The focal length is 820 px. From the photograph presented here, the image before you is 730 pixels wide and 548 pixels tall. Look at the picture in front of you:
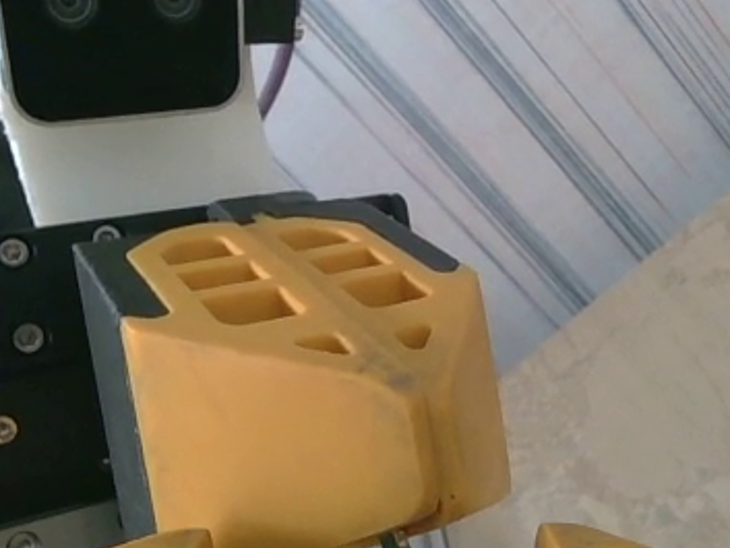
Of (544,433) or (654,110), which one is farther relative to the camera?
(654,110)

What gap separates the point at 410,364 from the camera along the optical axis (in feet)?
0.302

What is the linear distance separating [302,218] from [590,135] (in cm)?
58.4

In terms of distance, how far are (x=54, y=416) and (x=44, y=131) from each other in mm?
51

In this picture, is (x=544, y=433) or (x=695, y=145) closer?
(x=544, y=433)

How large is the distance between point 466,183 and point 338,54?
151 mm

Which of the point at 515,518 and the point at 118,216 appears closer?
the point at 118,216

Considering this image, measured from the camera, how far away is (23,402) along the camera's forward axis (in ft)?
0.473

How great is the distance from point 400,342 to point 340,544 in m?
0.024

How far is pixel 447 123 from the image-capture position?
667 millimetres

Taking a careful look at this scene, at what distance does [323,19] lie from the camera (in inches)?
24.74

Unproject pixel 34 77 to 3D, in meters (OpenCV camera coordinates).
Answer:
(-0.057, -0.034, 0.140)

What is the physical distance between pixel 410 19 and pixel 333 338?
1.888 feet

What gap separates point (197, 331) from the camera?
0.098 meters

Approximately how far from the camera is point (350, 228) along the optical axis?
0.137 m

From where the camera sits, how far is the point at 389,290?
0.117 metres

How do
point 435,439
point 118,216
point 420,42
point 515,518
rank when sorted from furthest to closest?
1. point 420,42
2. point 515,518
3. point 118,216
4. point 435,439

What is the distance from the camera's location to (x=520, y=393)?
0.653m

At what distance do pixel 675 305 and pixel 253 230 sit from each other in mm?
515

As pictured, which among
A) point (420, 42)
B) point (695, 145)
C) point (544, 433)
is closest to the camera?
point (544, 433)

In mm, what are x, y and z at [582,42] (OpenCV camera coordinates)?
(174, -186, 650)

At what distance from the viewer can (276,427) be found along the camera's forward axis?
0.092 metres

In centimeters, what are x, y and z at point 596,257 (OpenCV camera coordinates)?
(20.6, -1.5, 72.2)
